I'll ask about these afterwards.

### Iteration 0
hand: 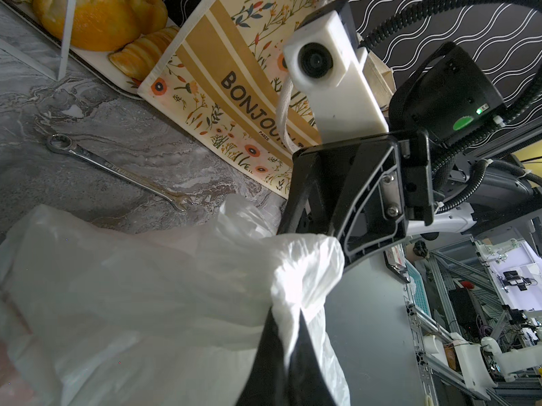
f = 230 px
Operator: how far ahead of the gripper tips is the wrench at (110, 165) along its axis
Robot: 22.5 centimetres.
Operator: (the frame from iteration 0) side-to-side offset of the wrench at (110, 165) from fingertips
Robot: Left: 23.2 centimetres.

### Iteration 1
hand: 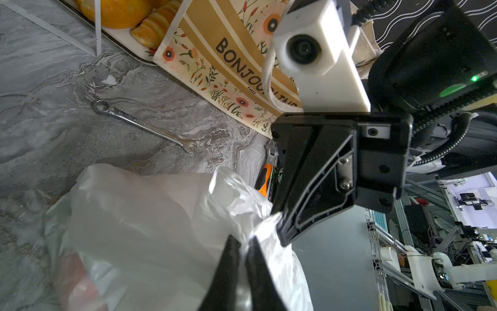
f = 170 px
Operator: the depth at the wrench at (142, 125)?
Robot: 31.4 centimetres.

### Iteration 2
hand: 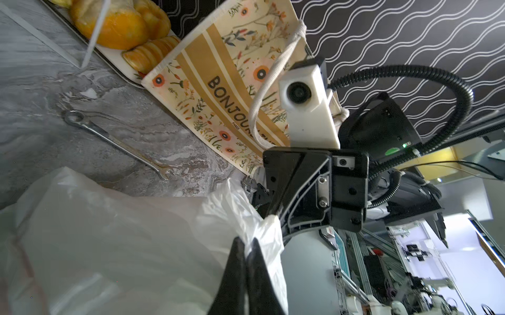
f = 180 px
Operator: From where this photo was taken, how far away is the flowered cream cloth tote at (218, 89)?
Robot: 34.2 centimetres.
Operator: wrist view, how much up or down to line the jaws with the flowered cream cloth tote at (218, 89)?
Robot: Up: 2.8 centimetres.
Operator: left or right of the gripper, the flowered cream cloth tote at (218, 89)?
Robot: Left.
